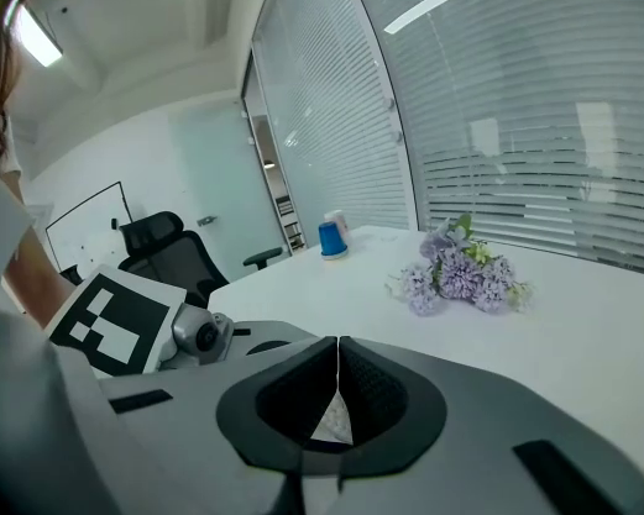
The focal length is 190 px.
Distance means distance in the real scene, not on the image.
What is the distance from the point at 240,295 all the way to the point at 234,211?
1.764 meters

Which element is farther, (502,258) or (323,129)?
(323,129)

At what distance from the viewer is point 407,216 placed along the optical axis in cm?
51.6

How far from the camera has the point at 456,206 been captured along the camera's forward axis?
374 millimetres

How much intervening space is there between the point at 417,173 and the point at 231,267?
207.6 cm

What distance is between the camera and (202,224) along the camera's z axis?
5.890 ft

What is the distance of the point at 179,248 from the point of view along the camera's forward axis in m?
0.872

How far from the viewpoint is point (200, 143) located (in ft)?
5.336

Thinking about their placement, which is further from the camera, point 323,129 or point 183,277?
point 183,277

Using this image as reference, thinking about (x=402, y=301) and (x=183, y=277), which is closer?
(x=402, y=301)

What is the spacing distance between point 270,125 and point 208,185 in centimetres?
103.2

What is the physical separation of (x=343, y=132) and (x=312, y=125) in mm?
245

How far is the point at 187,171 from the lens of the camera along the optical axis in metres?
1.649

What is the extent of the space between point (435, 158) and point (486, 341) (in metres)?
0.409

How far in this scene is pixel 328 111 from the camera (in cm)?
60.7

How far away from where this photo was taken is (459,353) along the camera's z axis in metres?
0.158

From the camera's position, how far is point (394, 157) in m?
0.460

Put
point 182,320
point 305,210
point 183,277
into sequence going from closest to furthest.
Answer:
point 182,320 → point 183,277 → point 305,210

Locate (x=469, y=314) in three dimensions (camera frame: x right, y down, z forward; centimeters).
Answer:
(18.7, 7.8, 19.5)

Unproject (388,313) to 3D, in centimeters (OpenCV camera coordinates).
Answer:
(9.5, 8.2, 25.6)

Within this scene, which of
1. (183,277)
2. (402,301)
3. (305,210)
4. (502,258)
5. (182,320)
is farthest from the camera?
(305,210)

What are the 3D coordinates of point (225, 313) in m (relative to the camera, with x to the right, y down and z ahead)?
(-0.213, 0.124, 0.391)

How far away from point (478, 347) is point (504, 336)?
3.6cm
